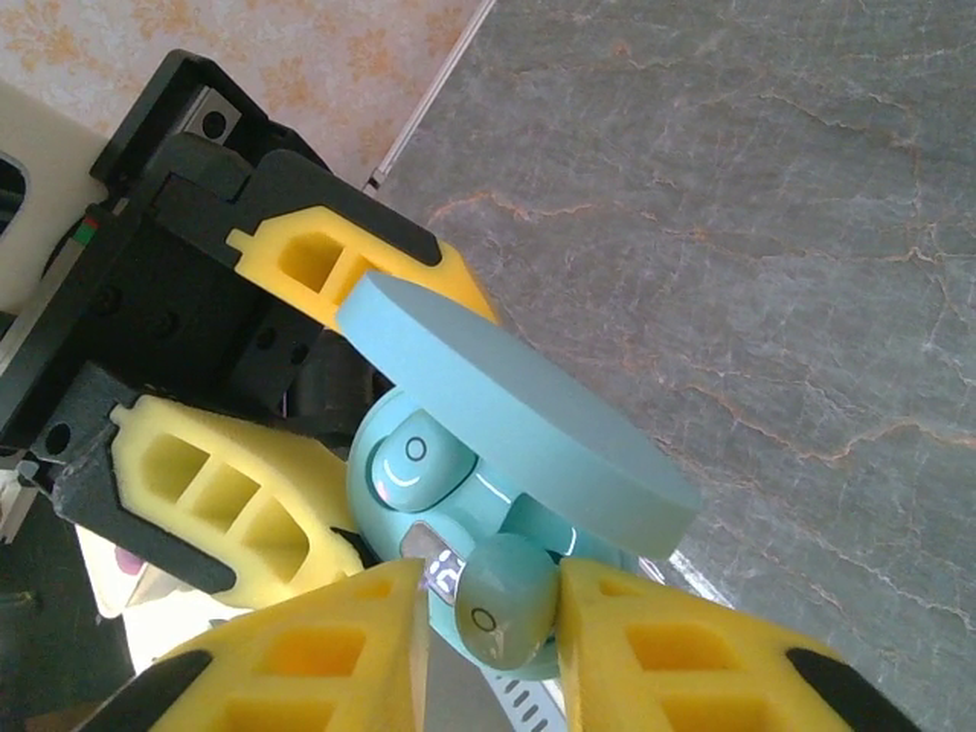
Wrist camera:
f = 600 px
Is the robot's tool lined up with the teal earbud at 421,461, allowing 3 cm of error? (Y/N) Y.
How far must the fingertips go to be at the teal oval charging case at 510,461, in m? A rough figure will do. 0.03 m away.
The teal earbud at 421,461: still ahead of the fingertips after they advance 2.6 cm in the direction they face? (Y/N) N.
